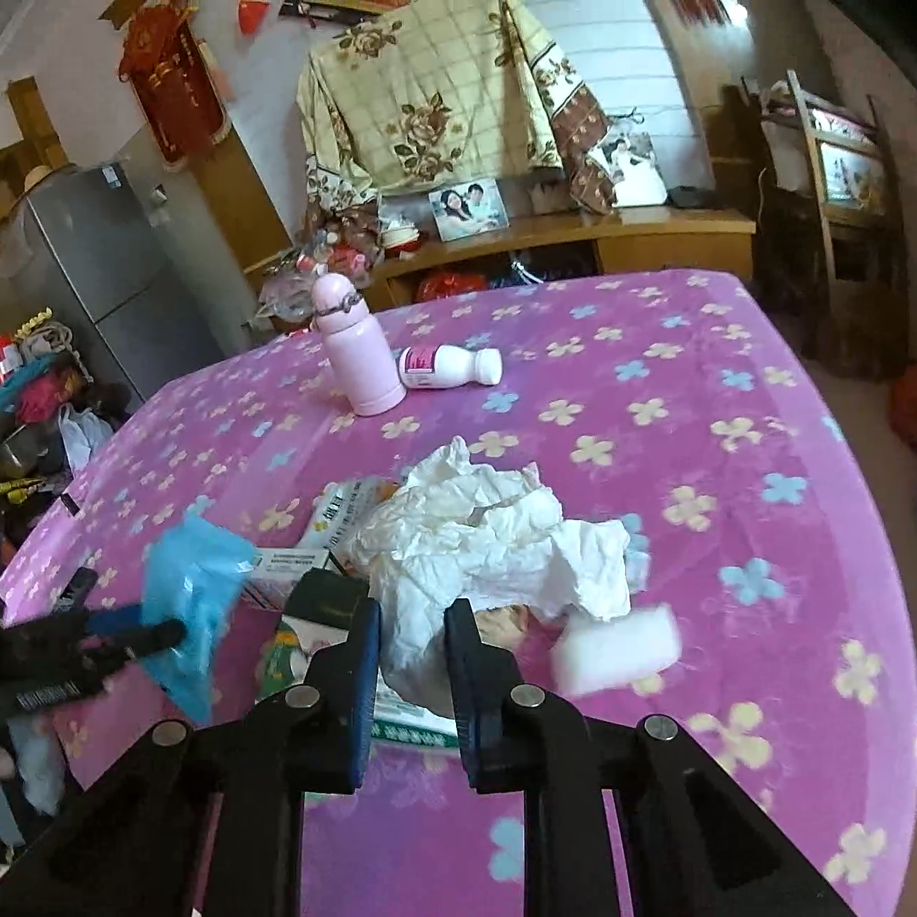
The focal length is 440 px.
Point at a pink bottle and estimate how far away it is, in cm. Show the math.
Location: (357, 350)
Opposite edges: (327, 353), (383, 332)
Apparent size = √((383 − 327)² + (353 − 332)²) = 60 px
True size ≈ 6.5 cm
Distance from the camera = focal length × true size / apparent size = 440 × 6.5 / 60 = 47.7 cm
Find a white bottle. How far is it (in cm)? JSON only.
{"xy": [425, 365], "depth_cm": 46.5}
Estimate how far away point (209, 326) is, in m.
1.951
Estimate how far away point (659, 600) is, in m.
0.223
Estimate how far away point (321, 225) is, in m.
1.385
